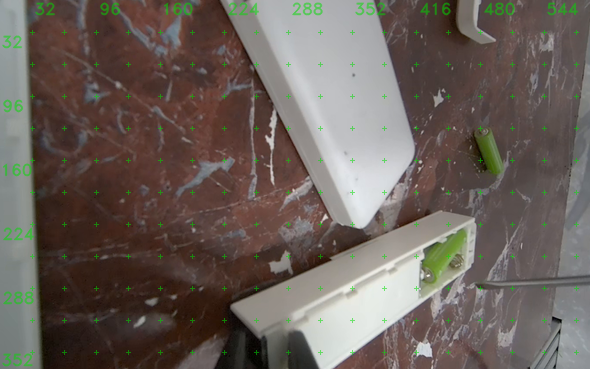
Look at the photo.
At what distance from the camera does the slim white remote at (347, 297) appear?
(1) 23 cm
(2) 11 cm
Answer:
(2)
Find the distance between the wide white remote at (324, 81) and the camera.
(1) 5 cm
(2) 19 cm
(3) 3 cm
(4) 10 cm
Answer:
(4)
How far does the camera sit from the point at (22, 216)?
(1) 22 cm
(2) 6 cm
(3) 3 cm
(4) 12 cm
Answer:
(2)
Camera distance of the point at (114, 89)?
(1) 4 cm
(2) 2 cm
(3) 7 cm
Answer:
(3)
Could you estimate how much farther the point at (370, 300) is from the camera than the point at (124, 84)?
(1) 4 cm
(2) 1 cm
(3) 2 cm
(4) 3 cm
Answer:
(1)
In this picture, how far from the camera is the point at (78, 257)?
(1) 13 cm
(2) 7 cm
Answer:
(2)
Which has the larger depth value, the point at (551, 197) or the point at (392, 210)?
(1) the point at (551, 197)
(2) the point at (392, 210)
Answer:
(1)
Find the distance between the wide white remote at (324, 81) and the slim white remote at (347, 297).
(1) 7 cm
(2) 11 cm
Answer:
(1)
